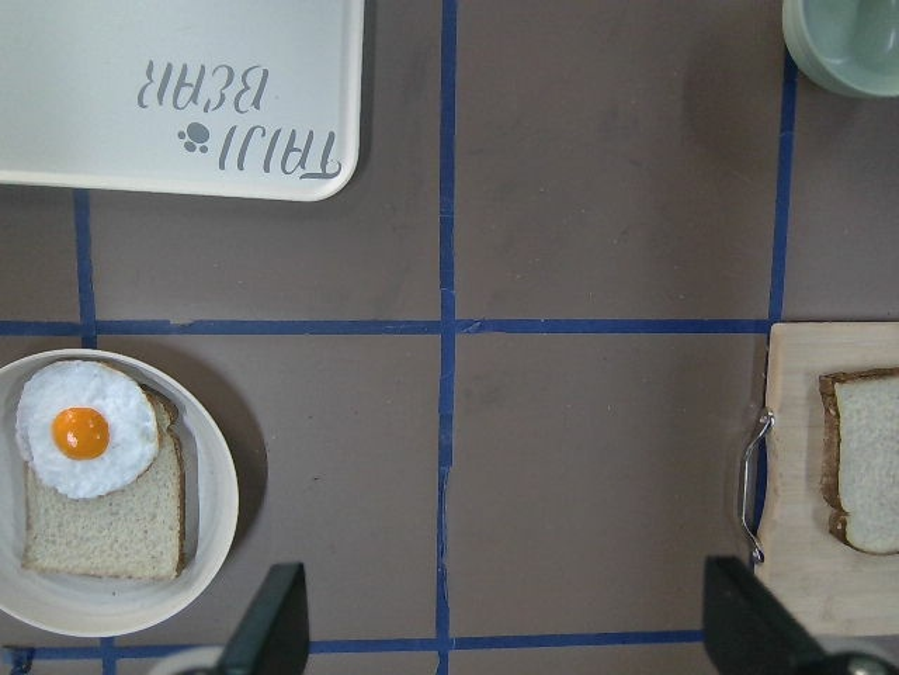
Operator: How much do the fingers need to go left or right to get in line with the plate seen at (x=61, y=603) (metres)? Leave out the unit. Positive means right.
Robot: -0.285
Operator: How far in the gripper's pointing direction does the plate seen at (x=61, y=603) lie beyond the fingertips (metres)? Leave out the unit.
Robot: 0.274
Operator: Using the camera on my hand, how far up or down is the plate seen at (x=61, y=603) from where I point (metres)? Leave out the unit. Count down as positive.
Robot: 0.159
